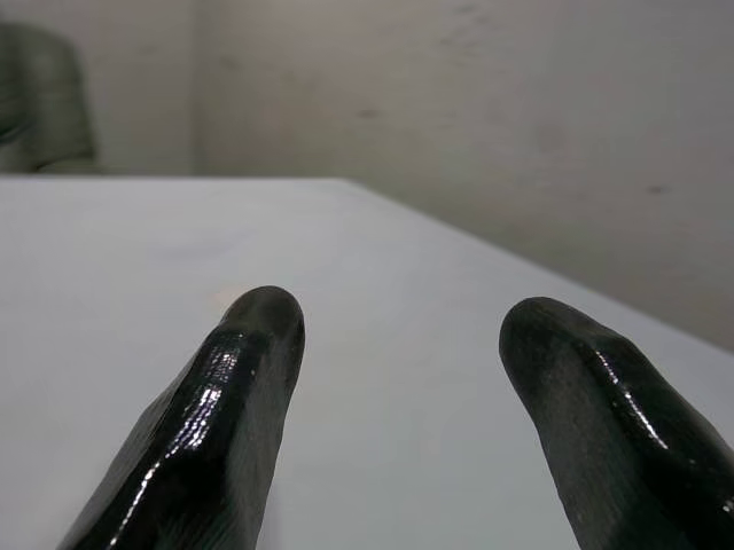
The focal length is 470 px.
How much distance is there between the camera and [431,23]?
0.85 metres

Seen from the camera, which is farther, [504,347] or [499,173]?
[499,173]

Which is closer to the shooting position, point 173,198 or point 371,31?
point 173,198

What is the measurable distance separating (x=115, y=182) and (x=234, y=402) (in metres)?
0.88

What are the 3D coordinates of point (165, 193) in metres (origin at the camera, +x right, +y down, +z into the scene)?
(-0.349, -0.134, 0.791)

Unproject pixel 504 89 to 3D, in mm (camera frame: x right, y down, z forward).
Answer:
(225, -308, 789)

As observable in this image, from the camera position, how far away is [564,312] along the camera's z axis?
88 millimetres

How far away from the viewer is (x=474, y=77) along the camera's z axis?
81.3 centimetres

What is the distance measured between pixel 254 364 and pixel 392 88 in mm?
954

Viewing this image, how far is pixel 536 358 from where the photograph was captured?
89 millimetres

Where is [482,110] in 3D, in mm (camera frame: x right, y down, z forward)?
(194, -282, 813)

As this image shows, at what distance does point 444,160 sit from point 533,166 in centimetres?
16.6

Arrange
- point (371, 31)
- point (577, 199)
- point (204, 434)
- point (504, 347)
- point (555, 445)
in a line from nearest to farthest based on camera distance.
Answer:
point (204, 434) < point (555, 445) < point (504, 347) < point (577, 199) < point (371, 31)

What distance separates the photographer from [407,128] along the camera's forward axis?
0.93 meters

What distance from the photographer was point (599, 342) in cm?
7.4

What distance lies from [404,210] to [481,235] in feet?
0.53

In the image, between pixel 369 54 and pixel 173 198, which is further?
pixel 369 54

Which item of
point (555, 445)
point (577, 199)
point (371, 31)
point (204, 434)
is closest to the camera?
point (204, 434)

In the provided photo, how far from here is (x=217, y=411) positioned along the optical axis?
6.1cm

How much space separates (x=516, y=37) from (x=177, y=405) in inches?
33.82

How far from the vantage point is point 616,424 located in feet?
0.21

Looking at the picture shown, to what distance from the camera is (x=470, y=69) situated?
0.81 m
